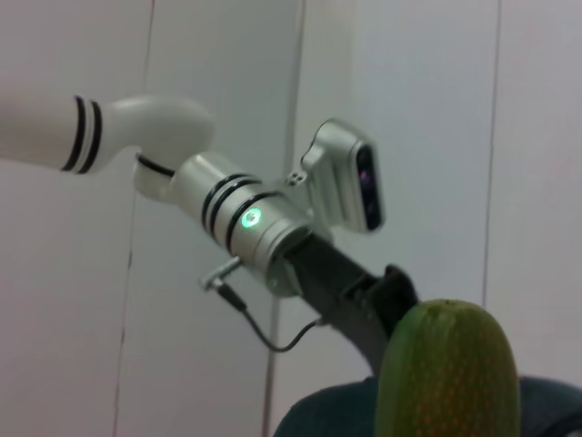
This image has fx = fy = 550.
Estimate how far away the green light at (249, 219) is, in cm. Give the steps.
True size ~ 1.6 cm
Edges: (243, 226), (259, 210)
Apparent size = sqrt((259 - 243)**2 + (226 - 210)**2) = 23 px
Depth = focal length * true size / apparent size = 550 * 1.6 / 23 = 38.3 cm
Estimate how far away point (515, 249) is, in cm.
58.7
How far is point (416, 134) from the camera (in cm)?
77.0
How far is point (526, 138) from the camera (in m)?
0.584
